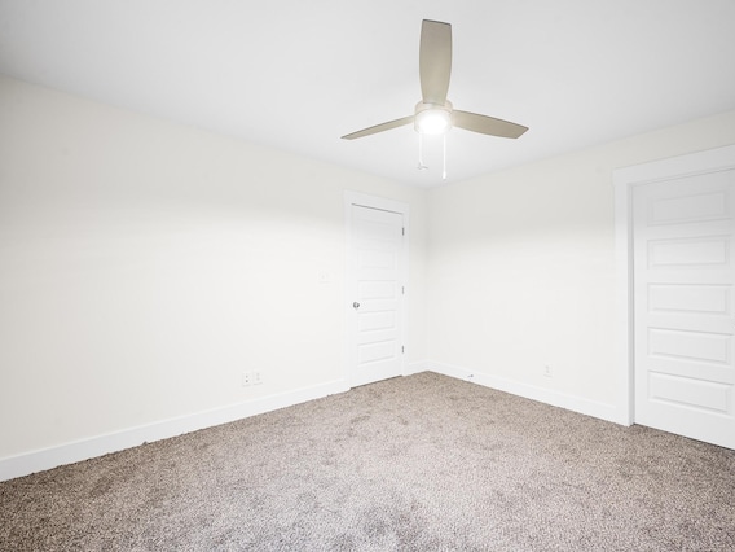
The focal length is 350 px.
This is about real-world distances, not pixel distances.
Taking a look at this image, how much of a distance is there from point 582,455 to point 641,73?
8.08ft

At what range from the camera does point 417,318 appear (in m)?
4.56

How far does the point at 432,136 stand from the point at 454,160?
71cm

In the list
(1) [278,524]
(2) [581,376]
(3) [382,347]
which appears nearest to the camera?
(1) [278,524]

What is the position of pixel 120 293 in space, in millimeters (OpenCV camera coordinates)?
(-1748, 125, 2536)

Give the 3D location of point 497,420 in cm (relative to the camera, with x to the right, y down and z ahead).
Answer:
(113, 125, 298)

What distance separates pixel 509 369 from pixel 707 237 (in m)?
2.04

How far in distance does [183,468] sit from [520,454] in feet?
7.42

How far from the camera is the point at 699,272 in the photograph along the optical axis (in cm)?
259

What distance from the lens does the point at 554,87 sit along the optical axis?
215 centimetres

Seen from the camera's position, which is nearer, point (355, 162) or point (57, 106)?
point (57, 106)

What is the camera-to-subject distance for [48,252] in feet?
7.56

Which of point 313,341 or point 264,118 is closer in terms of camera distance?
point 264,118

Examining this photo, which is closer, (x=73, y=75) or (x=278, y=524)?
(x=278, y=524)

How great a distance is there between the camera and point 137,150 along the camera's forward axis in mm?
2622

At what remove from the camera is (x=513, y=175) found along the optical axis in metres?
3.71

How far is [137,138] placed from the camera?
2.62m

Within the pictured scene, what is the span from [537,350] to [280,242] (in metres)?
2.79

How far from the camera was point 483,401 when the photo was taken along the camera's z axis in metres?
3.45

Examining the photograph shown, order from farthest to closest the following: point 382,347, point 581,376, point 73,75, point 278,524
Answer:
point 382,347
point 581,376
point 73,75
point 278,524

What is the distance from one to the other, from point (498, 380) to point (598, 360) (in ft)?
3.42

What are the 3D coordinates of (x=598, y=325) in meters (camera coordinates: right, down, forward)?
(2.09, 0.45, 3.07)

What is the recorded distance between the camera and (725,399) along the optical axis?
247 cm
